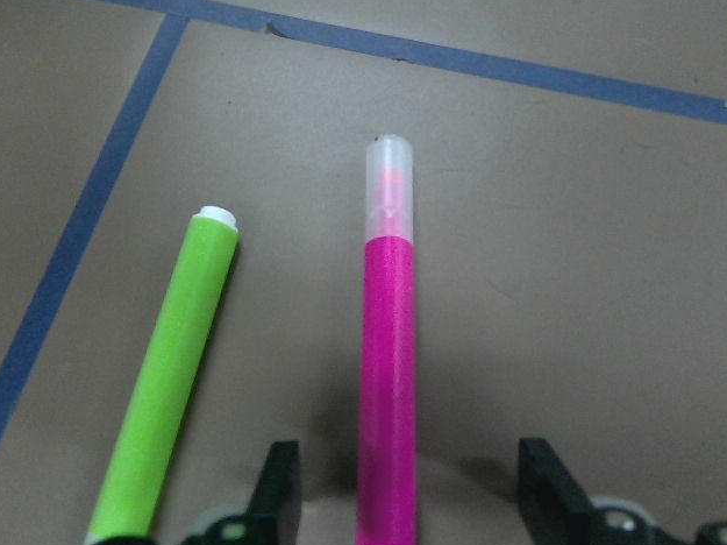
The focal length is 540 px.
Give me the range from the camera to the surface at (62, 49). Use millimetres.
210

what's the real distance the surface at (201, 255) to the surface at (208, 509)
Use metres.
0.074

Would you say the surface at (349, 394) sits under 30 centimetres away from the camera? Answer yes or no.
Yes

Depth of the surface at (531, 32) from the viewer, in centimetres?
20.2

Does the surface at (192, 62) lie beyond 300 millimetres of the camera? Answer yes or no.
No

